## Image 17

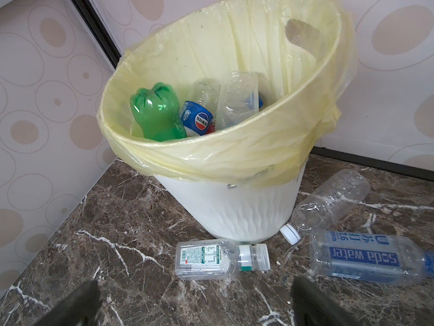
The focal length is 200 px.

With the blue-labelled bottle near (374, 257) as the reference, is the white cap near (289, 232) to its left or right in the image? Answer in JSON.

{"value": "left"}

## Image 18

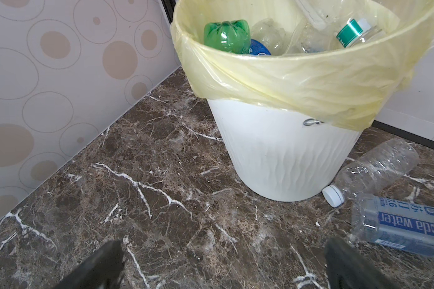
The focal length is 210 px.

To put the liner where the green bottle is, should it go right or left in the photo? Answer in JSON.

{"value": "left"}

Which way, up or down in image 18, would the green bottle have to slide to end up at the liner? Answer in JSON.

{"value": "down"}

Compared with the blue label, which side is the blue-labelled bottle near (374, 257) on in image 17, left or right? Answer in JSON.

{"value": "right"}

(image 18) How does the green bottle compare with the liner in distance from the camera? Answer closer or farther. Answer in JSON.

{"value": "farther"}

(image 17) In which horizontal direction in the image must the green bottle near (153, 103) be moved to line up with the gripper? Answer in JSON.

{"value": "right"}

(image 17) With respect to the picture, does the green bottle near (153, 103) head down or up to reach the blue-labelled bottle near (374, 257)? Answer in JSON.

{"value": "down"}

